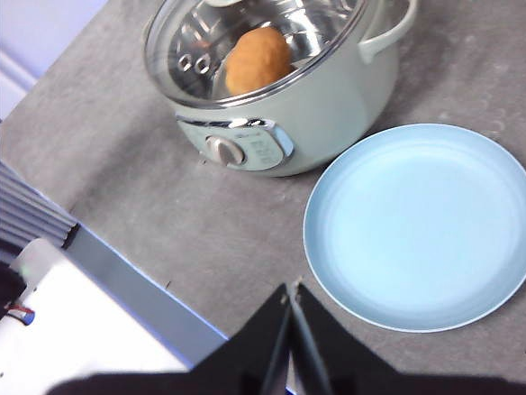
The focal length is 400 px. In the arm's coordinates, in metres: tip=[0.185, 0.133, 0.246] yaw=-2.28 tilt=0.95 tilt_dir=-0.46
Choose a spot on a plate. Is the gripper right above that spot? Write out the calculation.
Plate: at (422, 226)
Going straight down, the gripper lands at: (382, 391)
Gap right in the picture ≈ 0.052 m
Gap up in the picture ≈ 0.136 m
Picture right, in the arm's axes = (cos(yaw), sin(yaw)) = (cos(-2.28), sin(-2.28)) = (-0.651, -0.759)
Picture up, in the arm's axes = (-sin(yaw), cos(yaw)) = (0.759, -0.651)
Move = gap right · picture right + gap up · picture up = 0.052 · (-0.651, -0.759) + 0.136 · (0.759, -0.651) = (0.069, -0.128) m
Target = tip + move = (0.185, 0.133) + (0.069, -0.128) = (0.254, 0.005) m
Length of the move = √(0.069² + (-0.128)²) = 0.145 m
Lined up (within 0.02 m)? 0.145 ≥ 0.02, so no
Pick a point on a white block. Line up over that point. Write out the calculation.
White block: at (68, 325)
Going straight down, the gripper lands at: (382, 391)
Gap right in the picture ≈ -0.357 m
Gap up in the picture ≈ 0.084 m
Picture right, in the arm's axes = (cos(yaw), sin(yaw)) = (cos(-2.28), sin(-2.28)) = (-0.651, -0.759)
Picture up, in the arm's axes = (-sin(yaw), cos(yaw)) = (0.759, -0.651)
Move = gap right · picture right + gap up · picture up = -0.357 · (-0.651, -0.759) + 0.084 · (0.759, -0.651) = (0.296, 0.216) m
Target = tip + move = (0.185, 0.133) + (0.296, 0.216) = (0.481, 0.349) m
Length of the move = √(0.296² + 0.216²) = 0.366 m
Lined up before moving (within 0.02 m)? 0.366 ≥ 0.02, so no
